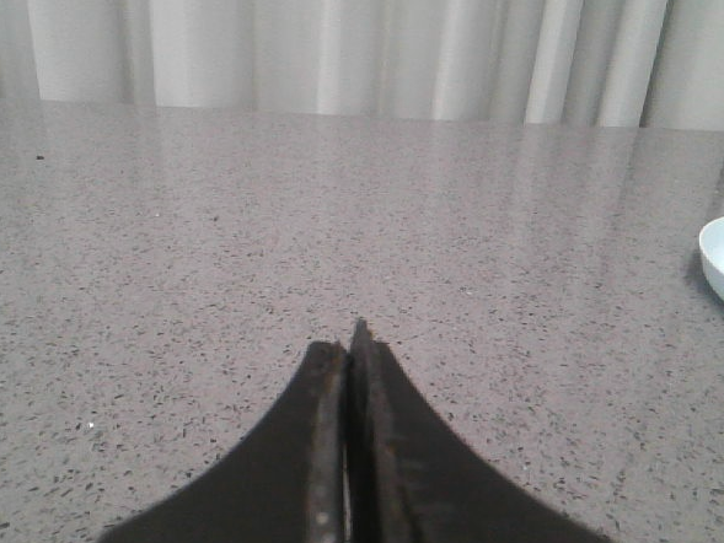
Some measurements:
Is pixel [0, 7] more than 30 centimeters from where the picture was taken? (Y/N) Y
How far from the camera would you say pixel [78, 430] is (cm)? Roughly 21.5 centimeters
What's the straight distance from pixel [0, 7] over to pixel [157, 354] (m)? Roughly 0.583 meters
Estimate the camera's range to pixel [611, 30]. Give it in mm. Roughly 674 millimeters
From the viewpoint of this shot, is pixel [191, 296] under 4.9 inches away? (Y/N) N
